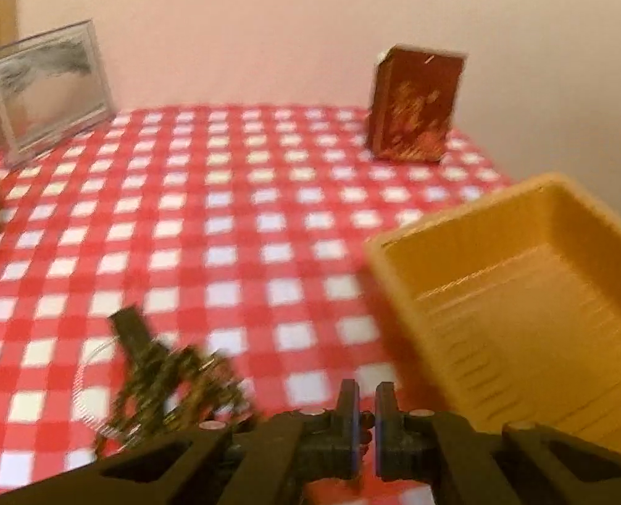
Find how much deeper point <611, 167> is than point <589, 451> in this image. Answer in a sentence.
The front-to-back separation from point <589, 451> back to point <611, 167> is 35.8 inches.
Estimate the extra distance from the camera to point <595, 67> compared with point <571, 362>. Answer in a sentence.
From the viewpoint, point <595, 67> is farther than point <571, 362> by approximately 19.3 inches.
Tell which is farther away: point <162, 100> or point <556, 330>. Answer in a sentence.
Of point <162, 100> and point <556, 330>, the more distant from the viewpoint is point <162, 100>.
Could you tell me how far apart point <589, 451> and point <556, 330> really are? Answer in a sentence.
Taking depth into account, point <589, 451> and point <556, 330> are 12.4 inches apart.
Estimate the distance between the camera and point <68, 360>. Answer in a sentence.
The photo places point <68, 360> at a depth of 12.6 inches.
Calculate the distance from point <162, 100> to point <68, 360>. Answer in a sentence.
A string stretched from point <162, 100> to point <68, 360> would measure 21.9 inches.
